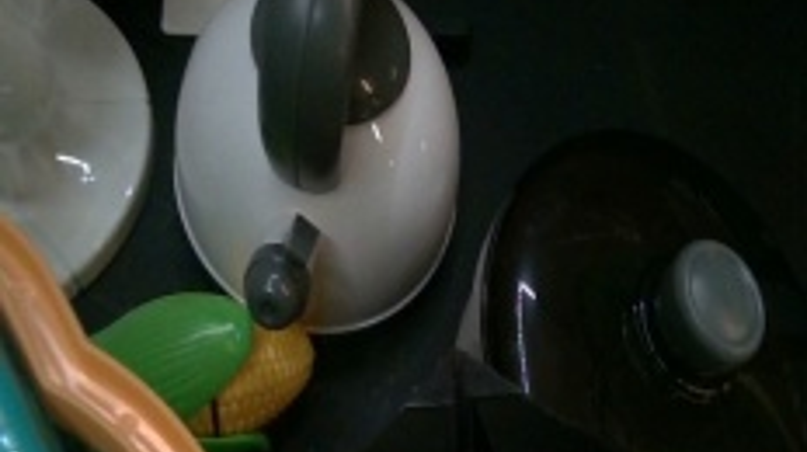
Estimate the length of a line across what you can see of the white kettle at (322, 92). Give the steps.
Real size ≈ 9.9 cm
Opposite edges: (182, 92), (450, 92)
Size in the image = 450 - 182 = 268 px
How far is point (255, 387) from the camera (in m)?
0.18
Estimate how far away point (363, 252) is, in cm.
19.5
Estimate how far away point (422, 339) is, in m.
0.23
